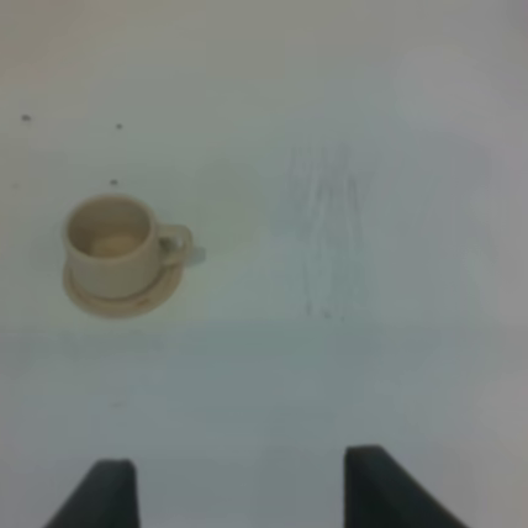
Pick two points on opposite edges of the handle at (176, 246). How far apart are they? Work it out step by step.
True span ≈ 2.4 cm
Edges: (174, 224), (179, 262)
Apparent span = √((179 − 174)² + (262 − 224)²) = 38 px
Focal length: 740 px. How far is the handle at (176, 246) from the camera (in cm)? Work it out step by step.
Distance = focal length × true span / apparent span = 740 × 2.4 / 38 = 46.7 cm
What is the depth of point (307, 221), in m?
0.502
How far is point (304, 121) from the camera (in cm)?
56.6
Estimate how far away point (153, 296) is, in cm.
46.5
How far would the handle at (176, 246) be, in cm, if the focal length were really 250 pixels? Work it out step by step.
Distance = focal length × true span / apparent span = 250 × 2.4 / 38 = 15.8 cm
